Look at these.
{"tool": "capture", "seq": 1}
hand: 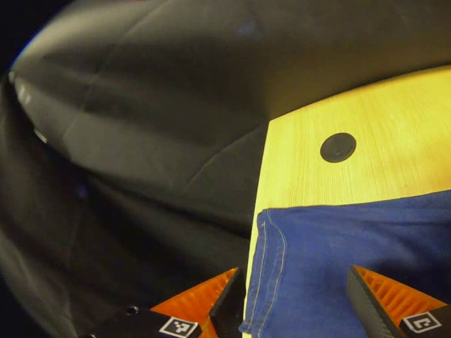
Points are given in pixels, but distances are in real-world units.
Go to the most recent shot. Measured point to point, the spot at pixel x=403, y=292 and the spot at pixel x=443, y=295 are 5.5 centimetres apart.
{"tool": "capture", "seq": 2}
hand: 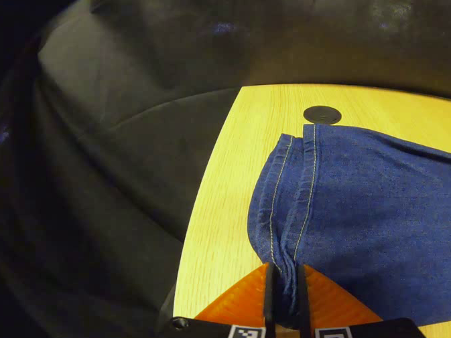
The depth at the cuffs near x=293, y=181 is 16.1 centimetres.
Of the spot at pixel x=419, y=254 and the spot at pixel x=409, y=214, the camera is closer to the spot at pixel x=419, y=254.
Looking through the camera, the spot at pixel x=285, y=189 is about 15.7 centimetres away.
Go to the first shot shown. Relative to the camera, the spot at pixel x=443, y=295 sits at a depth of 5.8 centimetres.
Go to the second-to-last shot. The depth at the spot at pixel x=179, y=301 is 9.0 centimetres.
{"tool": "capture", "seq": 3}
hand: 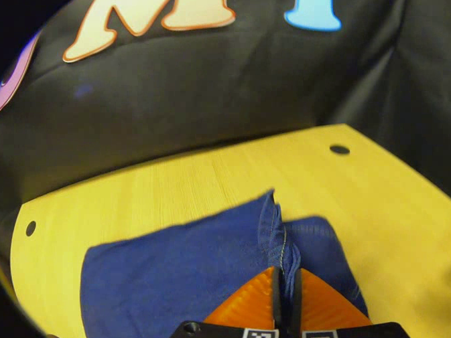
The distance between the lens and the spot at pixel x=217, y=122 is 48.7 centimetres.
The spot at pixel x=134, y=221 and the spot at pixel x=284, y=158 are 34.0 centimetres apart.
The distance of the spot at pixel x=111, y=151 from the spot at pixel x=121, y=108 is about 11.7 centimetres.
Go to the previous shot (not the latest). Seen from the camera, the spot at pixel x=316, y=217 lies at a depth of 13.1 centimetres.
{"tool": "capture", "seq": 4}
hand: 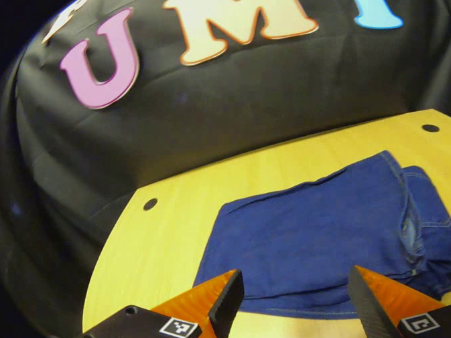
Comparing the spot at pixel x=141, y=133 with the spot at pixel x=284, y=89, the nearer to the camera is the spot at pixel x=284, y=89.
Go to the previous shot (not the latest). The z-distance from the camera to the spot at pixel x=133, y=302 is 20.6 centimetres.
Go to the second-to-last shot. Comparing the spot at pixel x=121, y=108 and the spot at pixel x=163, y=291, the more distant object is the spot at pixel x=121, y=108.
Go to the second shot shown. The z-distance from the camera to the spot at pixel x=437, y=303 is 5.6 centimetres.
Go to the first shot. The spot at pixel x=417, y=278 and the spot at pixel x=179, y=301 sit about 15.3 centimetres from each other.
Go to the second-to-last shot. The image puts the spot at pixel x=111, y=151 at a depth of 45.5 centimetres.
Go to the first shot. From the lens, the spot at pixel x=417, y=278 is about 8.2 centimetres away.
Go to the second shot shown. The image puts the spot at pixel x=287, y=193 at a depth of 15.5 centimetres.
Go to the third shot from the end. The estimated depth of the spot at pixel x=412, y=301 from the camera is 6.8 centimetres.
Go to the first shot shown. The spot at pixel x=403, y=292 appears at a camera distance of 6.1 centimetres.
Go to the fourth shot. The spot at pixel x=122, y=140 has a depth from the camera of 63.7 centimetres.
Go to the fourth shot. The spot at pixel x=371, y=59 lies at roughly 41.1 centimetres from the camera.
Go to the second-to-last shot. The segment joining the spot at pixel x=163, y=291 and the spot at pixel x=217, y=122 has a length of 39.8 centimetres.
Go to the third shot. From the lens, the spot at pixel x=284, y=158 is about 45.7 centimetres away.
